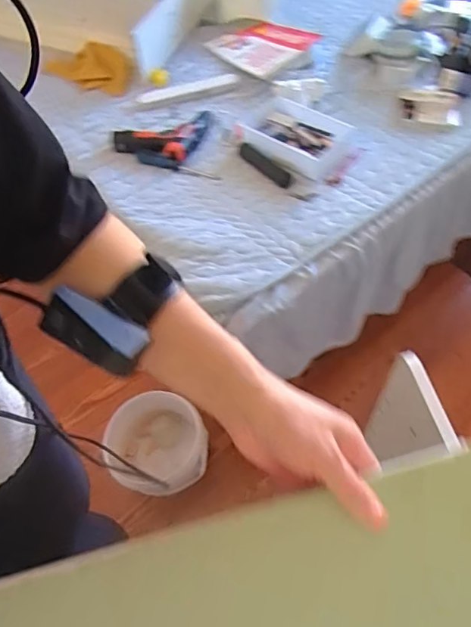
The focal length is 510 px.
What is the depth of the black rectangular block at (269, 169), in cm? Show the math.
Endpoints: (239, 146), (291, 185)
True span ≈ 14.0 cm
Apparent span = √((291 − 239)² + (185 − 146)²) = 65 px
Depth = focal length × true span ÷ apparent span = 510 × 14.0 ÷ 65 = 109.8 cm
